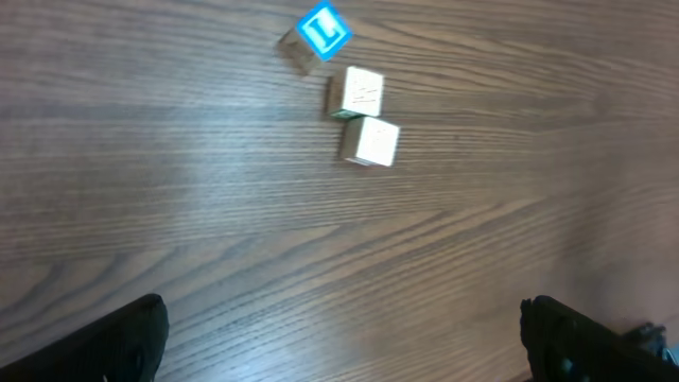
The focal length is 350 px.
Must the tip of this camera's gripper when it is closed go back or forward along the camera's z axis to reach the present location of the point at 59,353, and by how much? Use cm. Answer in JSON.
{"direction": "back", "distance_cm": 3.3}

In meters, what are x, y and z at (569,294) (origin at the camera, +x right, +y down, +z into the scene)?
(0.278, 0.125, 0.414)

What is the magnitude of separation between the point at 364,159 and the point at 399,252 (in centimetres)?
9.8

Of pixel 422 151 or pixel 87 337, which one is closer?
pixel 87 337

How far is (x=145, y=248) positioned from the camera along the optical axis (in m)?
0.22

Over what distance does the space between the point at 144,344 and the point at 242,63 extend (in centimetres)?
19.6

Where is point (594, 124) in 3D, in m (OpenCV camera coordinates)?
(0.311, -0.082, 0.418)

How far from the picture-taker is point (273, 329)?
0.26 metres

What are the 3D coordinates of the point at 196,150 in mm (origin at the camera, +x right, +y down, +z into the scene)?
(-94, -27, 225)

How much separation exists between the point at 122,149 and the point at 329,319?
0.19 m

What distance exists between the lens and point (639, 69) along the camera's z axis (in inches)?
17.90

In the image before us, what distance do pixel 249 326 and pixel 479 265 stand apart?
22.7cm

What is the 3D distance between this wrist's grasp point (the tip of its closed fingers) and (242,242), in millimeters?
162

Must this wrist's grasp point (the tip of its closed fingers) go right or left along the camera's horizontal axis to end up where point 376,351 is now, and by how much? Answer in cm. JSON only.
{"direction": "right", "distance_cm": 3.2}

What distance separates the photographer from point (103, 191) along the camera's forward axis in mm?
204

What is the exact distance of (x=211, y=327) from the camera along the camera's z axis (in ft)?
0.78

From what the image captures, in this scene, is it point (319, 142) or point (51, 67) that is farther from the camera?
point (319, 142)

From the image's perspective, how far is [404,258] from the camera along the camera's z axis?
0.998ft

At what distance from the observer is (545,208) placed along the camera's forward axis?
0.39 m

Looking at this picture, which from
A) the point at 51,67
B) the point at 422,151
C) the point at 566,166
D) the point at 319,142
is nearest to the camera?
the point at 51,67

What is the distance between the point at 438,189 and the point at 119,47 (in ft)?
0.86

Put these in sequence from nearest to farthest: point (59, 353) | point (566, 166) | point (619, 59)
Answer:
1. point (59, 353)
2. point (566, 166)
3. point (619, 59)

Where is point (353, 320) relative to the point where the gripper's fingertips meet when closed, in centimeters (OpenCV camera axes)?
(1.2, 7.3, 19.0)

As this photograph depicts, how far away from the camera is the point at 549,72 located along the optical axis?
37.6cm

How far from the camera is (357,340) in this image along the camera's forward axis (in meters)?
0.29

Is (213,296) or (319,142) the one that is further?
(319,142)

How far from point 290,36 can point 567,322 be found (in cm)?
22.2
